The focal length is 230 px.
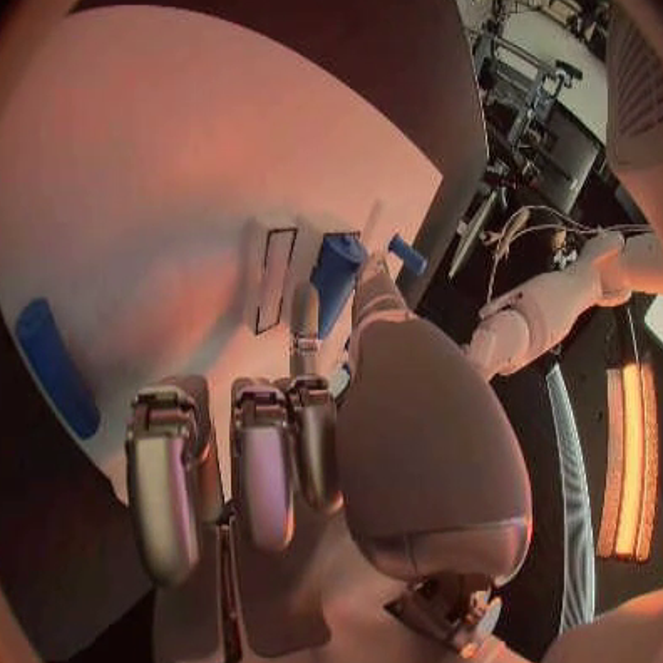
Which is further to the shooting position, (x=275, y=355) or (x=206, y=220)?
(x=275, y=355)

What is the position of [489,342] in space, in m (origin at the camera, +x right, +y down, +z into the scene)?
(0.256, 0.010, 0.312)

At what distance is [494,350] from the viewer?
1.016 feet

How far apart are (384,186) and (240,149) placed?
0.135 metres

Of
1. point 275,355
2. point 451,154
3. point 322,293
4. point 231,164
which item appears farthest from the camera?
point 451,154

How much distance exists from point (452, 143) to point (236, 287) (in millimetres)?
305

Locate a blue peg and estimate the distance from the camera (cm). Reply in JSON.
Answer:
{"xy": [335, 272], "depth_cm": 13.5}

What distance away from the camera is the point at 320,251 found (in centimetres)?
13.5

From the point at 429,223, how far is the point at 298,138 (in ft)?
1.014

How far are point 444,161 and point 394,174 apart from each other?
13.8 cm

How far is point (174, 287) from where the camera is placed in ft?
0.291

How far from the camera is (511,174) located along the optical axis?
0.462 m

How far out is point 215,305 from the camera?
0.373 feet

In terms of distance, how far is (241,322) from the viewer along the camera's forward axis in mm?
137

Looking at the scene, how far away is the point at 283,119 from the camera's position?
0.086 meters

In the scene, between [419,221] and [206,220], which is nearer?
[206,220]

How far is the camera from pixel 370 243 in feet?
0.704

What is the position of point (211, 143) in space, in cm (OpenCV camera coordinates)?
(-4.6, -5.8, 7.0)
